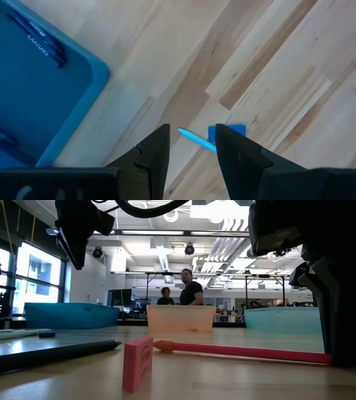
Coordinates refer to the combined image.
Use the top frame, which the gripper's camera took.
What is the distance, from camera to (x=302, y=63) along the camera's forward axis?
0.239 m

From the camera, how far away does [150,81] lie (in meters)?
0.243

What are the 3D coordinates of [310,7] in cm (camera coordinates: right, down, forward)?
(16.8, -12.0, 22.8)

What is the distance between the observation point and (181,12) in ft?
0.751

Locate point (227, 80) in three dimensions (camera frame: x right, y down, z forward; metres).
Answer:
(0.065, -0.028, 0.243)

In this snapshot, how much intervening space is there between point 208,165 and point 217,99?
9.8cm

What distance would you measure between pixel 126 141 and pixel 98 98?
2.78 inches

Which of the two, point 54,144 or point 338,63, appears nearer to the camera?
point 54,144

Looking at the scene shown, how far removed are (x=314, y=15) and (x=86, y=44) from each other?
0.981 ft

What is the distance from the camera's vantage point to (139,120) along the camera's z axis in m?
0.251

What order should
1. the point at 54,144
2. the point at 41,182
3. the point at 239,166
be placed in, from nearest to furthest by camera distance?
the point at 41,182 → the point at 239,166 → the point at 54,144

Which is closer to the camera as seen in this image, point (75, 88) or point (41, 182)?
point (41, 182)

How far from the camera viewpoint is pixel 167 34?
233 mm

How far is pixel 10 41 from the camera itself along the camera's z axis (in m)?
0.232

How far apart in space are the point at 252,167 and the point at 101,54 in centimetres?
23.2

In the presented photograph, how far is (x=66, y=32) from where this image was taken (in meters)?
0.232

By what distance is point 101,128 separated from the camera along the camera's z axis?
0.252 metres

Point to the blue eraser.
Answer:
[239, 128]
